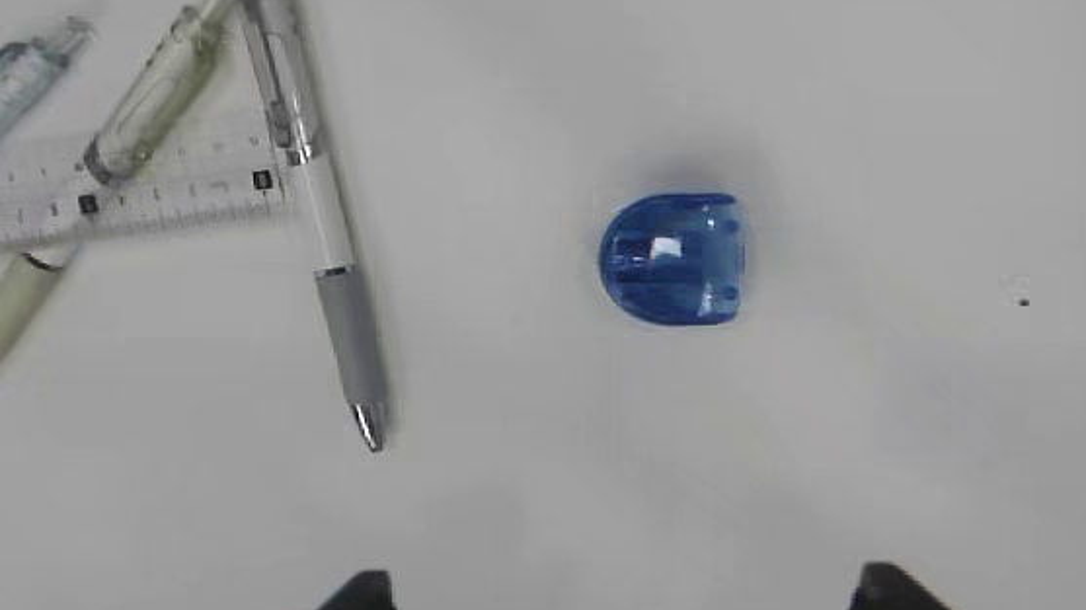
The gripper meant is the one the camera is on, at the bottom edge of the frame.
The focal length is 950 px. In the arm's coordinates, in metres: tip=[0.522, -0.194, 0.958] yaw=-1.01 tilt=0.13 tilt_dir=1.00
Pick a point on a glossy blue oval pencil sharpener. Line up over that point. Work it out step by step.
Glossy blue oval pencil sharpener: pixel (673, 250)
Where the gripper would land: (638, 318)
Offset right in the picture: about 0.009 m
Offset up in the picture: about 0.019 m
Picture right, in the arm's axes = (cos(yaw), sin(yaw)) = (cos(-1.01), sin(-1.01)) = (0.532, -0.847)
Picture up, in the arm's axes = (-sin(yaw), cos(yaw)) = (0.847, 0.532)
Move = offset right * picture right + offset up * picture up = 0.009 * (0.532, -0.847) + 0.019 * (0.847, 0.532) = (0.021, 0.002) m
Target = tip + move = (0.522, -0.194) + (0.021, 0.002) = (0.543, -0.192) m
Length of the move = sqrt(0.021^2 + 0.002^2) = 0.021 m
Lined up before moving (within 0.02 m)? 0.021 >= 0.02, so no
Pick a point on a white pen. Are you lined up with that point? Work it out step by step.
White pen: pixel (270, 26)
Where the gripper would land: (638, 318)
Offset right in the picture: about -0.100 m
Offset up in the picture: about 0.076 m
Picture right, in the arm's axes = (cos(yaw), sin(yaw)) = (cos(-1.01), sin(-1.01)) = (0.532, -0.847)
Picture up, in the arm's axes = (-sin(yaw), cos(yaw)) = (0.847, 0.532)
Move = offset right * picture right + offset up * picture up = -0.100 * (0.532, -0.847) + 0.076 * (0.847, 0.532) = (0.011, 0.125) m
Target = tip + move = (0.522, -0.194) + (0.011, 0.125) = (0.533, -0.069) m
Length of the move = sqrt(0.011^2 + 0.125^2) = 0.125 m
Lined up (within 0.02 m)? 0.125 >= 0.02, so no
